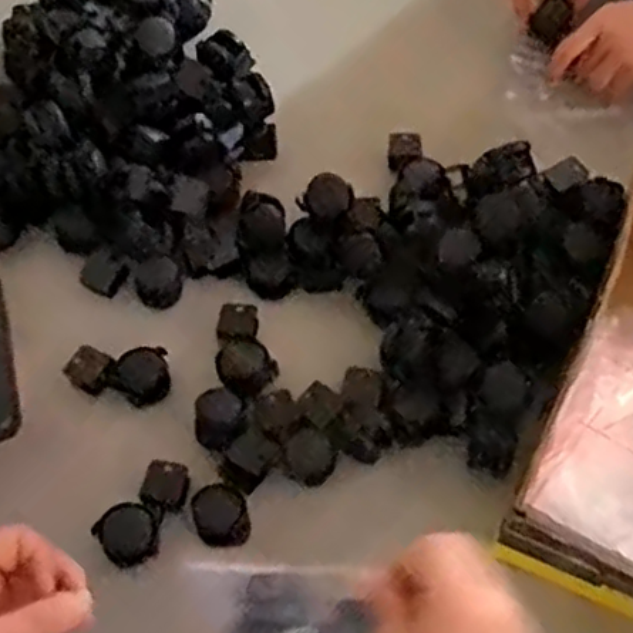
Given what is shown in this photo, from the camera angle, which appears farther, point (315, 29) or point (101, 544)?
point (315, 29)

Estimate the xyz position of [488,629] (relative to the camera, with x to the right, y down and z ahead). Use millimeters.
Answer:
(78, 141, 387)

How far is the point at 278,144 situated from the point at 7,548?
56.6 cm

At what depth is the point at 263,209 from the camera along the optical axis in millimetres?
804

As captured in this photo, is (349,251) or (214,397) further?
(349,251)

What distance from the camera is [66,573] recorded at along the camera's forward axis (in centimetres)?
45.9

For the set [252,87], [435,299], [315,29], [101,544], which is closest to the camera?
[101,544]

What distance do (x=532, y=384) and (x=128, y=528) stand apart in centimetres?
34.2

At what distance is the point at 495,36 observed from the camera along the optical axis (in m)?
0.910

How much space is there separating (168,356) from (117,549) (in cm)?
18.3

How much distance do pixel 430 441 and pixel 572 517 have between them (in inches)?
4.91

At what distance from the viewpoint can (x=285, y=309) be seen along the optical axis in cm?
79.4

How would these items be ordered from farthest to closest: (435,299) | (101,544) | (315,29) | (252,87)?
(315,29) → (252,87) → (435,299) → (101,544)

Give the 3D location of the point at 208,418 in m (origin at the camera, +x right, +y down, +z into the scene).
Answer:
(-0.087, 0.083, 0.697)

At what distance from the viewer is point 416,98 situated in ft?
2.988

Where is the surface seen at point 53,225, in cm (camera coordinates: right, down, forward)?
(-24.4, -8.4, 81.2)

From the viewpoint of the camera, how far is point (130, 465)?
2.341 ft

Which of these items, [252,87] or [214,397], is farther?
[252,87]

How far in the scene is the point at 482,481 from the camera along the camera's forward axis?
27.29 inches

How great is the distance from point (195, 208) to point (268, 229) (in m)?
0.070

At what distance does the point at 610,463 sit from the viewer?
69.5cm

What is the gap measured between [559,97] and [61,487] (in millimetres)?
629

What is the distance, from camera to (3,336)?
0.737 meters
